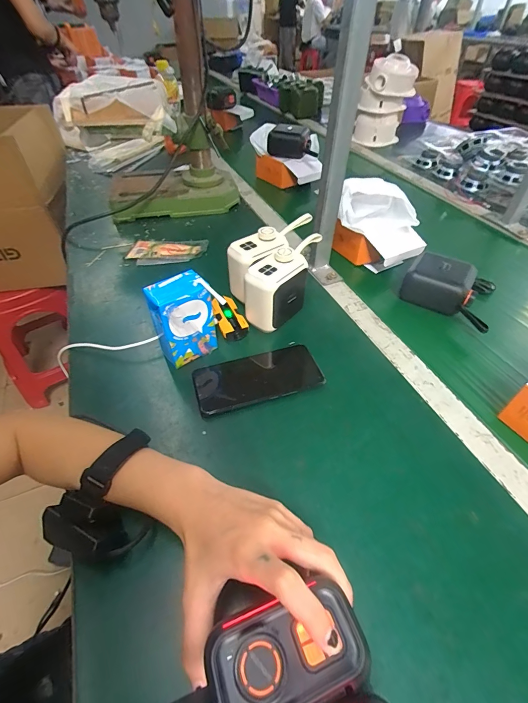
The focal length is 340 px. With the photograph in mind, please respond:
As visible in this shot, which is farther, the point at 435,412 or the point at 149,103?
the point at 149,103

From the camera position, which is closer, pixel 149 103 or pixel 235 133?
pixel 149 103

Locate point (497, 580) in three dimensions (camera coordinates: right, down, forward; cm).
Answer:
(19.5, 19.1, 28.0)

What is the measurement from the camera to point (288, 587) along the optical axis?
18.4 centimetres

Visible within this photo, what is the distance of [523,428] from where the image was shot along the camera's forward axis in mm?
365

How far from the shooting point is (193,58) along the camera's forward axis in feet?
1.992

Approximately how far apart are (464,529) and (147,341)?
412mm

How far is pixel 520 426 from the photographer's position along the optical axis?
36.7 centimetres

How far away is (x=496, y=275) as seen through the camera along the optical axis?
0.728m

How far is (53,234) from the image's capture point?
3.357 ft

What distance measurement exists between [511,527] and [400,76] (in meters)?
1.186

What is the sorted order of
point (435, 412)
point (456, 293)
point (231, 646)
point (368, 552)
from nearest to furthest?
point (231, 646) < point (368, 552) < point (435, 412) < point (456, 293)

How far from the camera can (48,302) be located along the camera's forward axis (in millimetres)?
1181

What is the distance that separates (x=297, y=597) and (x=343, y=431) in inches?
8.28

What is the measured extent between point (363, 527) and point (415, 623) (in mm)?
74

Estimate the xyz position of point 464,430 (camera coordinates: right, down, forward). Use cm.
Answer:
(22.6, 8.9, 37.8)

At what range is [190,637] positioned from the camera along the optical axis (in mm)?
209

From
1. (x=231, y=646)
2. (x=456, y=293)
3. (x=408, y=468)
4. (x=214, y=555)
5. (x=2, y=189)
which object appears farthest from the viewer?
(x=2, y=189)

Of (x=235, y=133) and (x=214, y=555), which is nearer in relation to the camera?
(x=214, y=555)

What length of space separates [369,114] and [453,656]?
1268mm

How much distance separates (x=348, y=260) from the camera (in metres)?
0.615

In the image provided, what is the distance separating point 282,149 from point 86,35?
1707 mm

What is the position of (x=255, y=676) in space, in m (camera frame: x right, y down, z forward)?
(-0.004, 0.162, 0.167)
